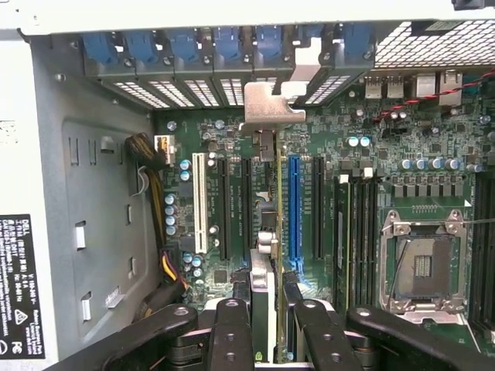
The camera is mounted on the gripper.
Looking at this photo, what's the depth of the motherboard @ (380,195)?
=> 26.7 centimeters.
So how far away from us is the CPU socket @ (427,249) in this picture?
=> 26.8 centimeters.
the CPU socket @ (427,249) how wide
=> 7.6 centimeters.
Estimate the real-world distance between the CPU socket @ (427,249) and the motherboard @ (380,195).
=> 6.4 centimeters.
